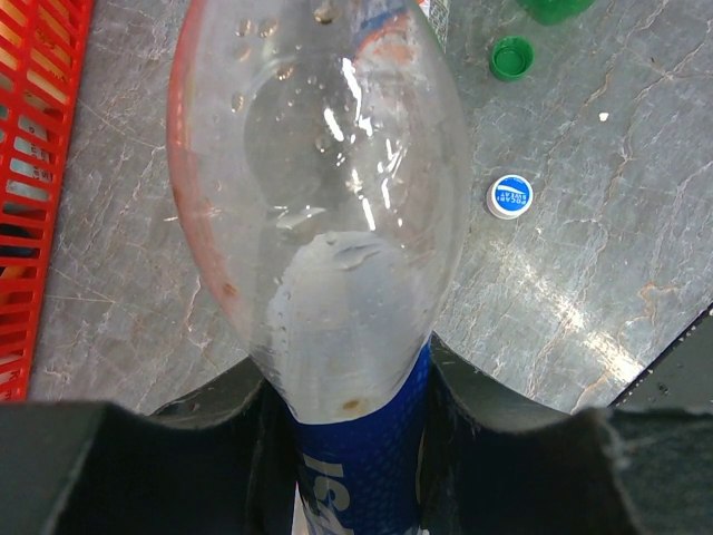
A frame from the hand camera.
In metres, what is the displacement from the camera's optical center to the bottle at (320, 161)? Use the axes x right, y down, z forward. (-0.006, -0.016, 0.065)
